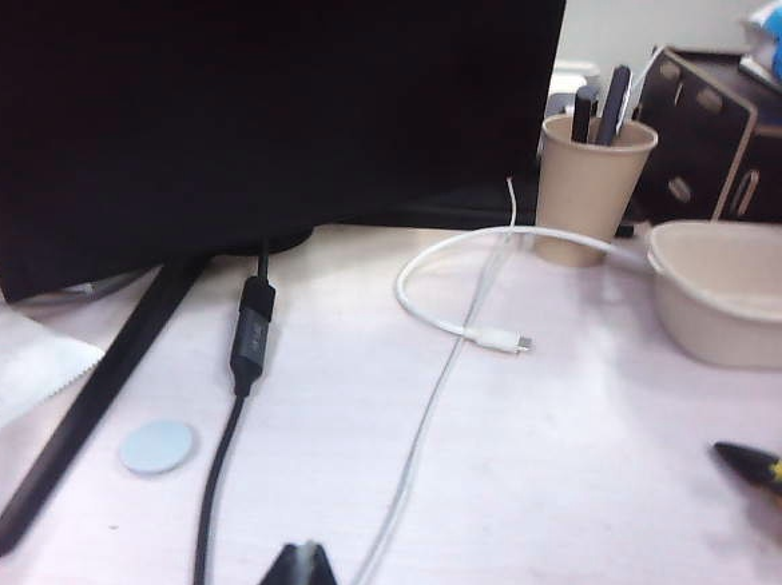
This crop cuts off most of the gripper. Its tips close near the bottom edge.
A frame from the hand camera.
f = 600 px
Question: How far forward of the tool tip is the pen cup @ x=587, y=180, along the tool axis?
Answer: approximately 0.343 meters

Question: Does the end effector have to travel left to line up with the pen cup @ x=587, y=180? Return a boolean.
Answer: false

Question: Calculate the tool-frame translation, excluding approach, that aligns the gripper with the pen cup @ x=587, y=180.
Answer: 0.156 meters to the right / 0.036 meters down

